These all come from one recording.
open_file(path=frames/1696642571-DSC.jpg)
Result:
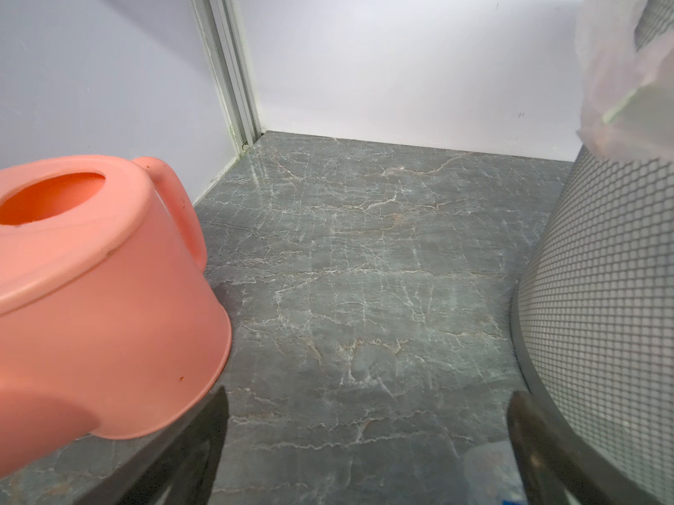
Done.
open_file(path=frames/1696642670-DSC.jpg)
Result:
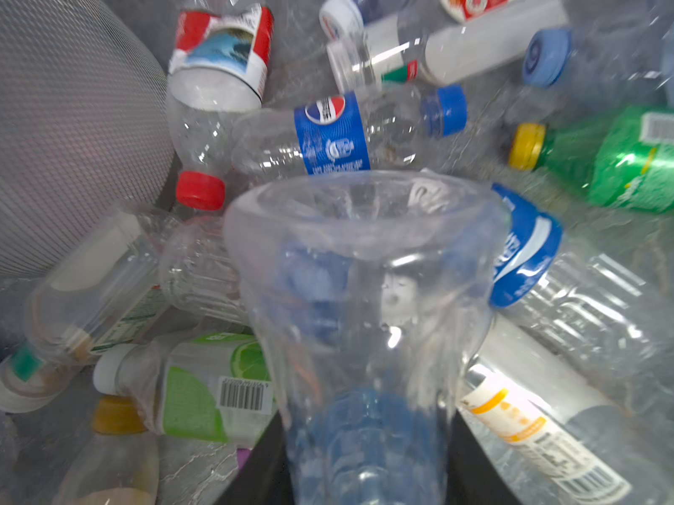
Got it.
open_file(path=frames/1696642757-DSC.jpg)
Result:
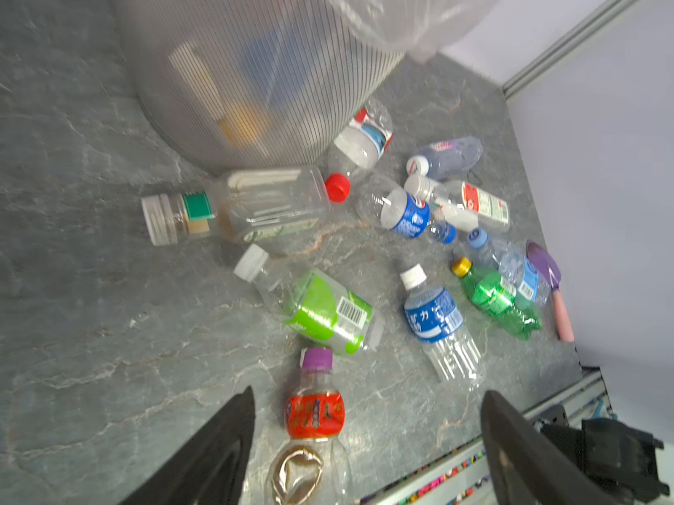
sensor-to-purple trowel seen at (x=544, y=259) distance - 22.8 in
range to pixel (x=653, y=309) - 21.3 in
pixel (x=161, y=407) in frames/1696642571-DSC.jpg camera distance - 6.4 in
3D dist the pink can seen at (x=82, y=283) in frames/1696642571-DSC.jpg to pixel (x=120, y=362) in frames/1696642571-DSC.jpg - 1.7 in
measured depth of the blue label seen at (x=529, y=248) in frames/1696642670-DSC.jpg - 5.7 in
